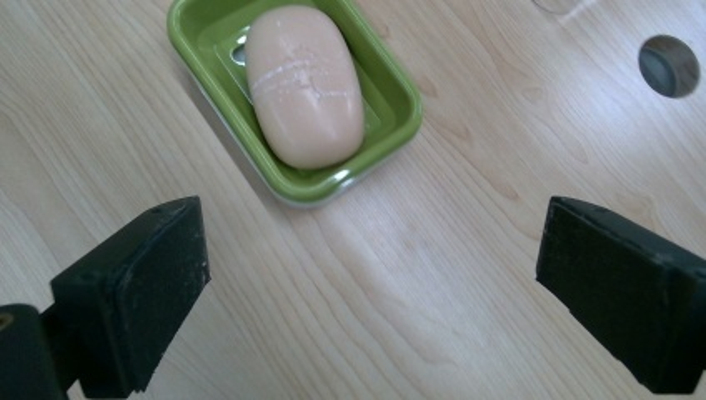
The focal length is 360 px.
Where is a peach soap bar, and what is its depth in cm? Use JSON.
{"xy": [302, 79], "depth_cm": 18.3}
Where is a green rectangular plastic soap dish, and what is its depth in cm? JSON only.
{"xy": [208, 22], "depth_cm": 20.1}
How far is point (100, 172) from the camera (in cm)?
20.0
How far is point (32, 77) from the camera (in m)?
0.204
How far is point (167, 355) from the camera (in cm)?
19.0
